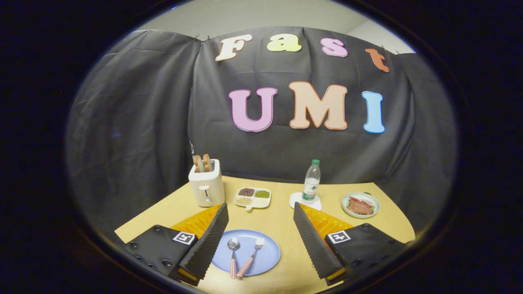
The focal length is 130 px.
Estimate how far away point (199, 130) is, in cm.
87.2
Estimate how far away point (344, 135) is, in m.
0.658
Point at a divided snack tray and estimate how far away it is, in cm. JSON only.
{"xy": [251, 201], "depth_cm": 55.1}
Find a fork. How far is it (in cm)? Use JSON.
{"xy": [260, 240], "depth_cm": 33.2}
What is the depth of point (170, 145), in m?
0.785
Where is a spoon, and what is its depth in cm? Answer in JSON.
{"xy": [233, 244], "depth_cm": 30.3}
